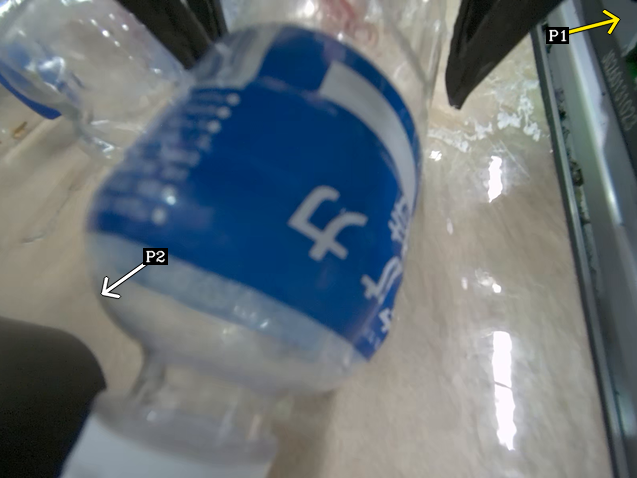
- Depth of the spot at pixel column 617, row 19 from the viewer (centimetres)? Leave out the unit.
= 11
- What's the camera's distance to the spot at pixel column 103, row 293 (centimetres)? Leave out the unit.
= 12
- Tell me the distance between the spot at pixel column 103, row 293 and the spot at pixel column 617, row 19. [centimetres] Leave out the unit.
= 24
